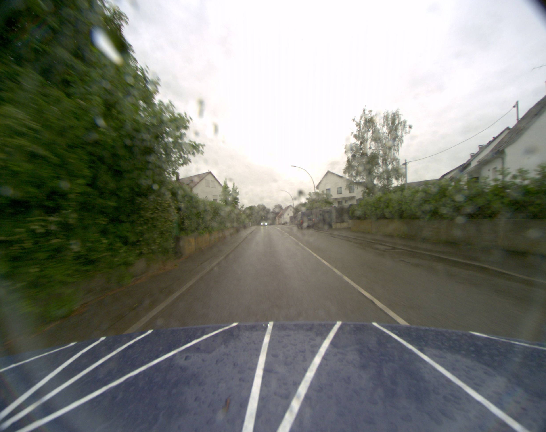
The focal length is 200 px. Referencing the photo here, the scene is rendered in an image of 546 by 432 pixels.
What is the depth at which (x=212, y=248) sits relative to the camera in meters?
11.4

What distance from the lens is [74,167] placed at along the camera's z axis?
3322mm

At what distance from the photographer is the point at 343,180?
1579 inches

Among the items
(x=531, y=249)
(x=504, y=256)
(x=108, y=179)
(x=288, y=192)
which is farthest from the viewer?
(x=288, y=192)

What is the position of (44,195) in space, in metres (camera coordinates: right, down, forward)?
(-3.32, -0.29, 2.91)

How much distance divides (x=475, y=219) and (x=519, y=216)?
51.8 inches

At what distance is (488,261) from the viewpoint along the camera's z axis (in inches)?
245

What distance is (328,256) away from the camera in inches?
345

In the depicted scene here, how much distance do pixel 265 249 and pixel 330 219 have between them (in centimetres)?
1690

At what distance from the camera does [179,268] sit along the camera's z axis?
6803 mm

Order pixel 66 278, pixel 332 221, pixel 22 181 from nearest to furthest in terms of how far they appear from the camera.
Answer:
pixel 22 181 → pixel 66 278 → pixel 332 221

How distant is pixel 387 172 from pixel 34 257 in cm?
2536

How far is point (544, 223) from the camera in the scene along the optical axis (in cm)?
570

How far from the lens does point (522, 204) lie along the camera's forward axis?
20.2 feet

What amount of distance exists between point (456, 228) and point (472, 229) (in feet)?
2.05

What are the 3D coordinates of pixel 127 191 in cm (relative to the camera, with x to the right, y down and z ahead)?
(-381, -63, 528)

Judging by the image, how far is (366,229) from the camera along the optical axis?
1581 cm

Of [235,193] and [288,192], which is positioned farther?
[288,192]

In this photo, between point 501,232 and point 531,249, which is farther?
point 501,232

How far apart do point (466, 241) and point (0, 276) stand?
1227 centimetres

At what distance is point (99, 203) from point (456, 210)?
1189 centimetres

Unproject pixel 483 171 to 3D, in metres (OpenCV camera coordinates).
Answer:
(18.31, -3.85, 17.71)
